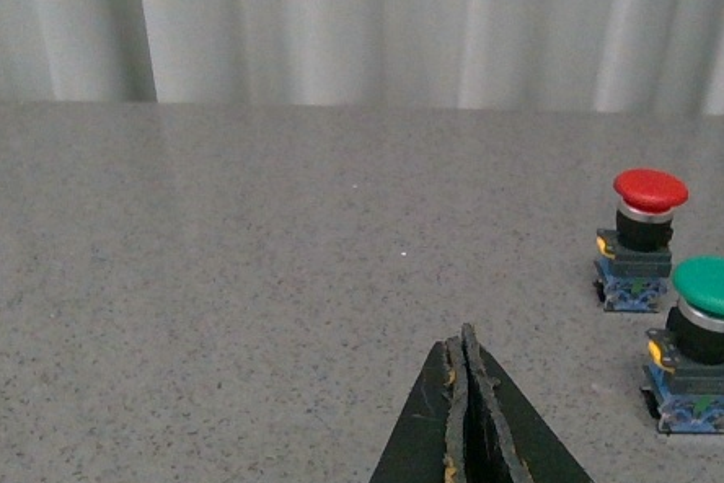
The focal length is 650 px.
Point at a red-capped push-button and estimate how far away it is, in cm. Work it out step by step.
Pixel: (646, 190)
Edges: (617, 190), (687, 190)
Apparent span = 687 - 617 = 70 px
Physical span ≈ 3.6 cm
Depth = focal length · physical span / apparent span = 650 · 3.6 / 70 = 33.4 cm
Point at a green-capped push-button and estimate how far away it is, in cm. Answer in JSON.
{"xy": [723, 288], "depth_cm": 26.5}
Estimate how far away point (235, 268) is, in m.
0.408
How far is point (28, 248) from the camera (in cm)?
42.5
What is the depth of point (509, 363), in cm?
33.4
